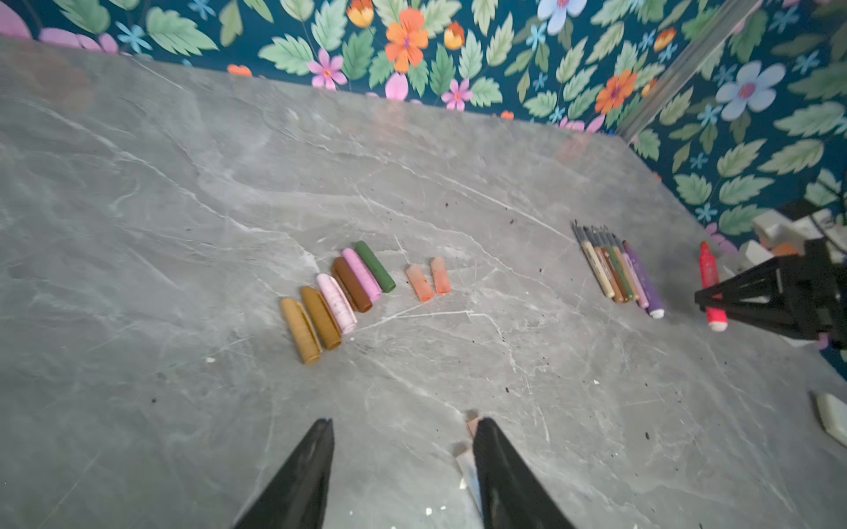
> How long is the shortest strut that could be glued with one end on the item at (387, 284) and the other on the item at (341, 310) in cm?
3.5
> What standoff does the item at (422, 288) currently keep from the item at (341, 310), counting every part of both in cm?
7.0
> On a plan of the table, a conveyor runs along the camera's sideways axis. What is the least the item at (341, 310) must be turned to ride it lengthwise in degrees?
55
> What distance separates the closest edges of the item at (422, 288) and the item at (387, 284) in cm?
2.6
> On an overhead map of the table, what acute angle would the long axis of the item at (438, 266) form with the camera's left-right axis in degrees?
77
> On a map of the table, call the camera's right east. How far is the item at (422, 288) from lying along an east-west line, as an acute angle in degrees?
61
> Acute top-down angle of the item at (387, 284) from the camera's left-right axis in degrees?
50
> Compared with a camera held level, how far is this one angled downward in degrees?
49
